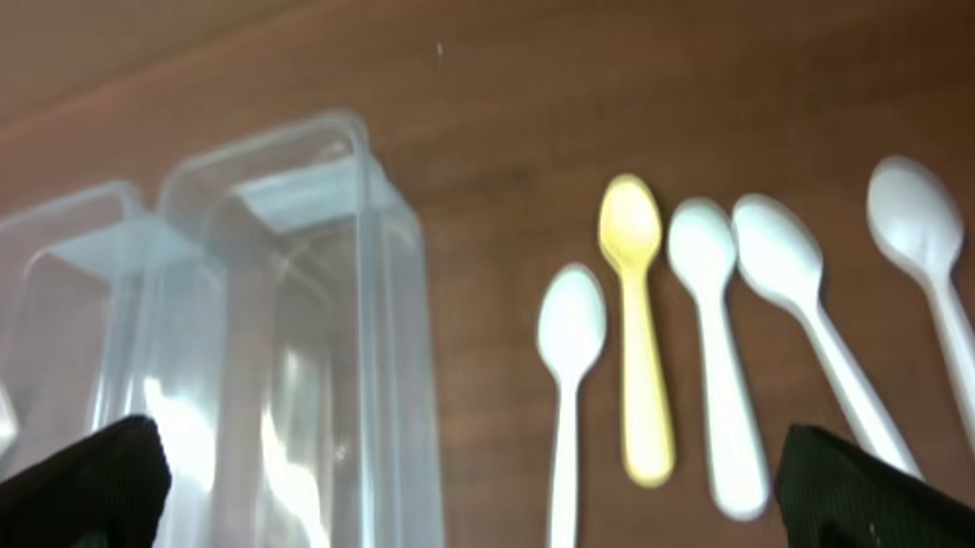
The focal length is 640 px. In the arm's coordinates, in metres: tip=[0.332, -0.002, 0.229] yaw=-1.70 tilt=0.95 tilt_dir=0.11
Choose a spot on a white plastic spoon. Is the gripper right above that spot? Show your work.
White plastic spoon: pixel (699, 242)
Going straight down, the gripper lands at: (632, 520)
Gap right in the image ≈ 0.050 m
Gap up in the image ≈ 0.134 m
Image right, in the arm's axes = (cos(yaw), sin(yaw)) = (cos(-1.70), sin(-1.70)) = (-0.129, -0.992)
Image up, in the arm's axes = (-sin(yaw), cos(yaw)) = (0.992, -0.129)
Move = gap right × image right + gap up × image up = 0.050 × (-0.129, -0.992) + 0.134 × (0.992, -0.129) = (0.126, -0.067) m
Target = tip + move = (0.332, -0.002) + (0.126, -0.067) = (0.458, -0.069) m
Distance to move = √(0.126² + (-0.067)²) = 0.143 m
Lined up (within 0.02 m)? 0.143 ≥ 0.02, so no
